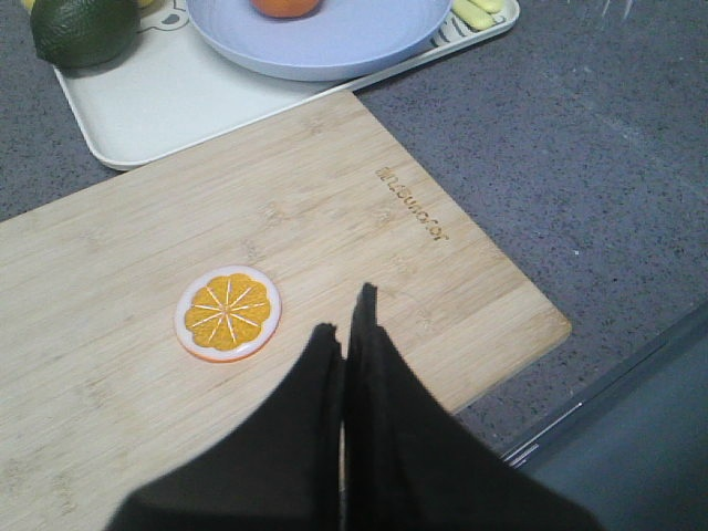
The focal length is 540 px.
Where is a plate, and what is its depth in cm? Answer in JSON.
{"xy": [347, 39], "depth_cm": 47.8}
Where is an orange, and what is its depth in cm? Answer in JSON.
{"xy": [227, 315], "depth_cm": 29.8}
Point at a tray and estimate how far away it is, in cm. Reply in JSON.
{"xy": [175, 94], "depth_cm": 43.5}
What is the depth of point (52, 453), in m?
0.257
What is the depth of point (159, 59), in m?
0.462
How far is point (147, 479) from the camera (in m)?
0.252
